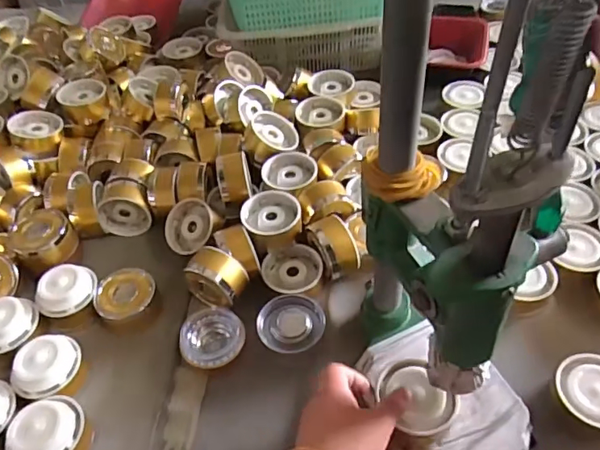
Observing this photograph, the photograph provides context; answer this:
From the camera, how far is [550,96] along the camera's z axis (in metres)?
0.223

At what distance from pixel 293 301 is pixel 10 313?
1.001 ft

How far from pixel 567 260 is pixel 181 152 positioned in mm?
499

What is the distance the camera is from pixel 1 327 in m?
0.539

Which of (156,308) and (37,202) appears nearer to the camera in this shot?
(156,308)

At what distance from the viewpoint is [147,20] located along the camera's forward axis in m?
1.056

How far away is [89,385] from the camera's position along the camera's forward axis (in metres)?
0.523

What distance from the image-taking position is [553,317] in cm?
53.8

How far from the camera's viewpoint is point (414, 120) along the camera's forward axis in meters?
0.350

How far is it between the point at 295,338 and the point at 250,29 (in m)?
0.539

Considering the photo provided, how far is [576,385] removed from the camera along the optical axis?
1.502ft

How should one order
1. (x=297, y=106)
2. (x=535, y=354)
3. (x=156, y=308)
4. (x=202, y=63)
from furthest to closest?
(x=202, y=63)
(x=297, y=106)
(x=156, y=308)
(x=535, y=354)

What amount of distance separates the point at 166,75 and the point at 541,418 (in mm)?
715

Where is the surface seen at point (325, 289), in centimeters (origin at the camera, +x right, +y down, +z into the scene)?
(2.9, 7.4, 59.0)

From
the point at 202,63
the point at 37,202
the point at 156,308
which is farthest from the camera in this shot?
the point at 202,63

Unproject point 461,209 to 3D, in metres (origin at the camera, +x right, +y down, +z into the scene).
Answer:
(0.081, -0.008, 0.260)

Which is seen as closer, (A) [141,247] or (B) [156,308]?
(B) [156,308]

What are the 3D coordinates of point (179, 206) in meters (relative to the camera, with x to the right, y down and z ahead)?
(-0.152, -0.023, 0.642)

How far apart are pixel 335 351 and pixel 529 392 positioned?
7.36 inches

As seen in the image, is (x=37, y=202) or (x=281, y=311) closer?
(x=281, y=311)

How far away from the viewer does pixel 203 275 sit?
1.807 ft

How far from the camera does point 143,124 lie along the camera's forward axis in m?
0.774

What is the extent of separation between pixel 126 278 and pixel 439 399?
359mm
